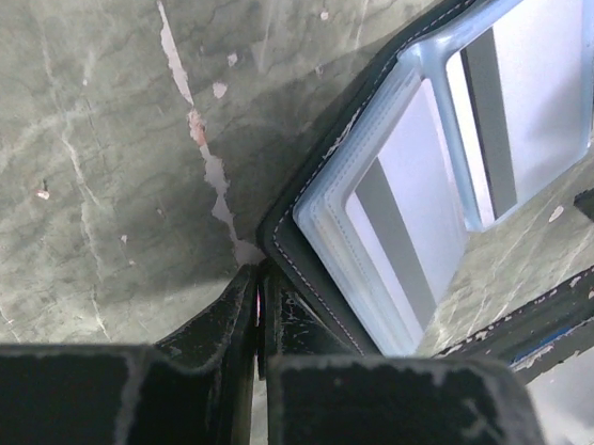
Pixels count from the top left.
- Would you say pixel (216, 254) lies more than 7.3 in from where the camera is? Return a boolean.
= false
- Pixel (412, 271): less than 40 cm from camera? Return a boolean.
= true
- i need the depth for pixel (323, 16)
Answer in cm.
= 11.7
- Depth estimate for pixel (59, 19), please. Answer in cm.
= 9.0
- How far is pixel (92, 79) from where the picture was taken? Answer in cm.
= 9.9
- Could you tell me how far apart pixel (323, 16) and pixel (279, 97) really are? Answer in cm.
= 2.5
